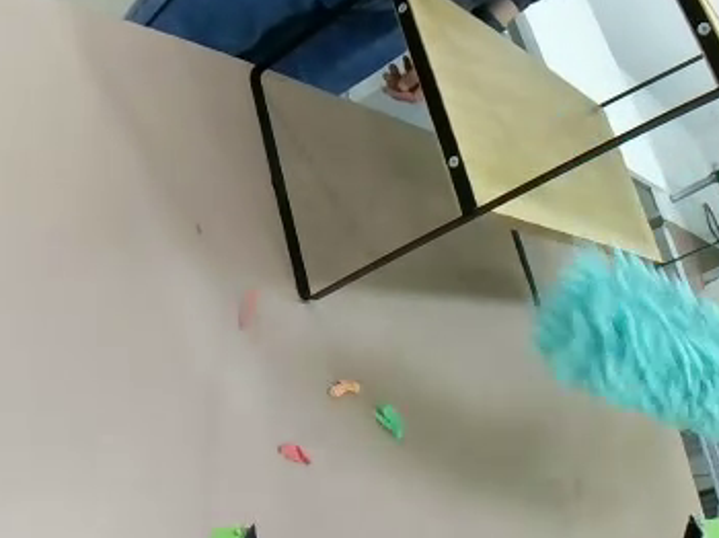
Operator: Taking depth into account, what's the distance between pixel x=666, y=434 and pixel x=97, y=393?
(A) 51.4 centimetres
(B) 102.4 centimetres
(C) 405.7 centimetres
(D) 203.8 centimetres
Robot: (B) 102.4 centimetres
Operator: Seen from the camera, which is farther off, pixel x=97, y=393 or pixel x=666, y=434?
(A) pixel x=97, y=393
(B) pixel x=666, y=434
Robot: (B) pixel x=666, y=434
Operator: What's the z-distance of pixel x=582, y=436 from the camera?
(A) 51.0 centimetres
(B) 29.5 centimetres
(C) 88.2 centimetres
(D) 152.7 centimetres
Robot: (C) 88.2 centimetres
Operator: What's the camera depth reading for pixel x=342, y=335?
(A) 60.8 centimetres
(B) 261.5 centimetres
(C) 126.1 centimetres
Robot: (A) 60.8 centimetres
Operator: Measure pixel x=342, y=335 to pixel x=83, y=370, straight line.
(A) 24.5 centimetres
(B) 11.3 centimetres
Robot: (A) 24.5 centimetres
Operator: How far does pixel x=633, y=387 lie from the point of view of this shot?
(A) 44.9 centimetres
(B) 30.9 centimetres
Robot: (A) 44.9 centimetres
